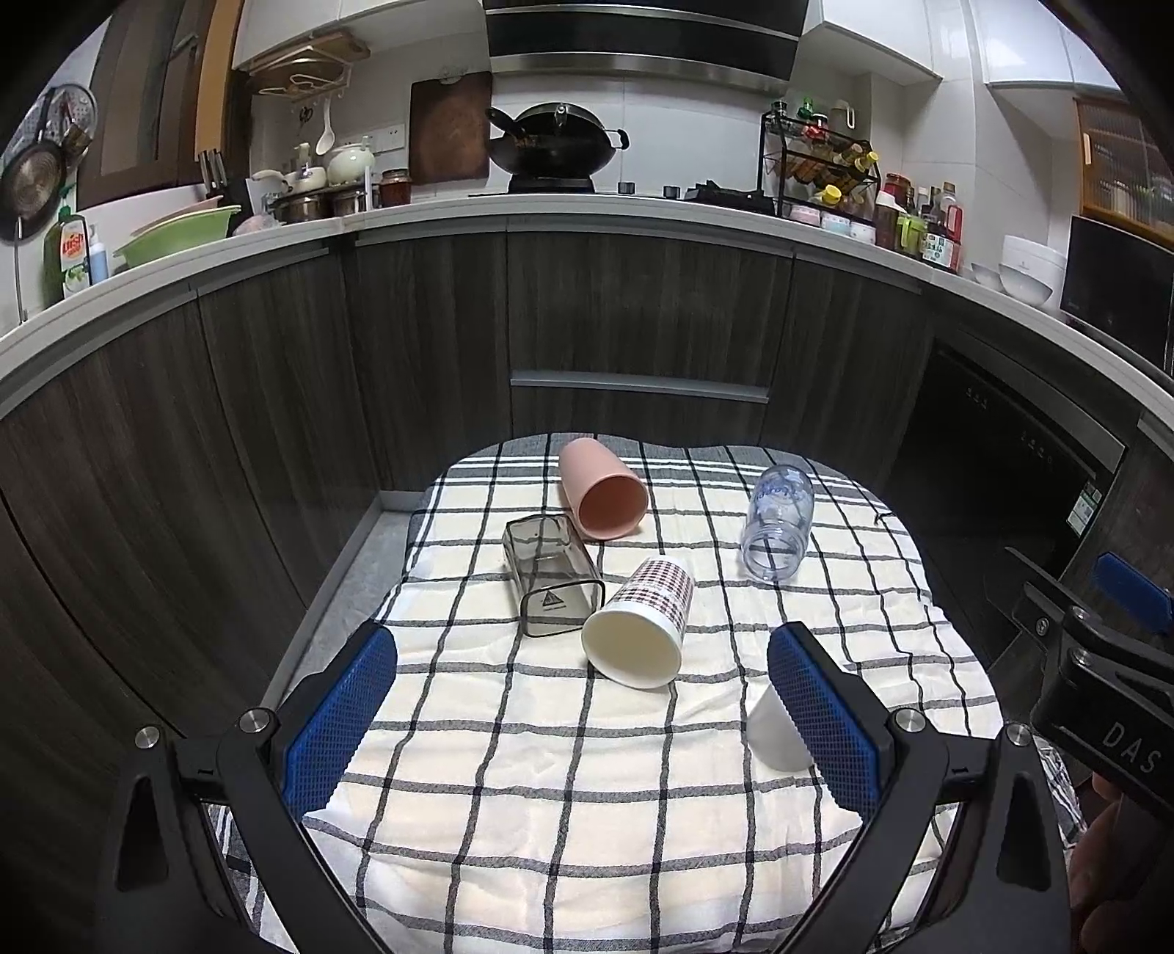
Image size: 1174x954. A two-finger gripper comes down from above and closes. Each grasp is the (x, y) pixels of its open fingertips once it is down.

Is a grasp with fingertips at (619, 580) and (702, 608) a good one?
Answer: Yes

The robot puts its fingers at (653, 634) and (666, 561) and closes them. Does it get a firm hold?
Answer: No

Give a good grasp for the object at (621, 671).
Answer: [[596, 605], [696, 649]]

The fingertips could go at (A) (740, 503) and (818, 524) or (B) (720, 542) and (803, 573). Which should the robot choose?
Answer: A

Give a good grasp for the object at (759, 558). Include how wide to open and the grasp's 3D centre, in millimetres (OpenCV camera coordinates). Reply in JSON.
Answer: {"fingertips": [[739, 505], [818, 528]], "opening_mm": 88, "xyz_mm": [201, 19, 428]}

